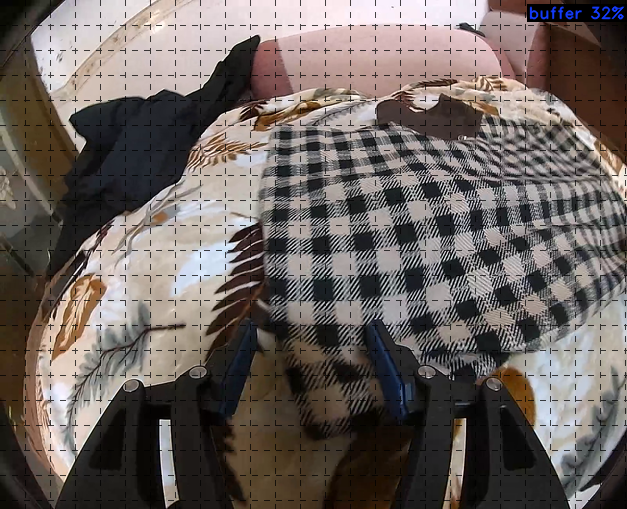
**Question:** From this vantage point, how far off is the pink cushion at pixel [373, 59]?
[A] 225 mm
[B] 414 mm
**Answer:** [B]

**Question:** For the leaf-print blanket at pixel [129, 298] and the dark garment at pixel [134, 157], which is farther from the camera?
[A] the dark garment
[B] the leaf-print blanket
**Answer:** [A]

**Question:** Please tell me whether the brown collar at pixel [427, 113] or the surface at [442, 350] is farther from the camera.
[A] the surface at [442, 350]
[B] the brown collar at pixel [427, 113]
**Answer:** [B]

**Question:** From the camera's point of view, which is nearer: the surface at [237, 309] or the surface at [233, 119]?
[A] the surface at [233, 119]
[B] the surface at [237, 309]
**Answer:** [B]

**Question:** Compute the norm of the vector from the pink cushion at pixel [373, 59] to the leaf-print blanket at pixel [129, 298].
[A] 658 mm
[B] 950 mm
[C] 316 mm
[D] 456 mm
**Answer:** [A]

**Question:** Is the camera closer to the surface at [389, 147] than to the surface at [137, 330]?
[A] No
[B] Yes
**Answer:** [A]

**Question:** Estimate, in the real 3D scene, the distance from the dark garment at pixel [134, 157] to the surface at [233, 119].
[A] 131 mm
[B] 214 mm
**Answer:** [B]

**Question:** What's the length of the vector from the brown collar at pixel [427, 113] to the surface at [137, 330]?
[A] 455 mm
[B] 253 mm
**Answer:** [A]

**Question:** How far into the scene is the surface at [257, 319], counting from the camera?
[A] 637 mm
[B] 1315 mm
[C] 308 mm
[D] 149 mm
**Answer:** [D]

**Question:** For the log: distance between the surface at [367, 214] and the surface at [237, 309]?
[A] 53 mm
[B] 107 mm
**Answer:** [B]

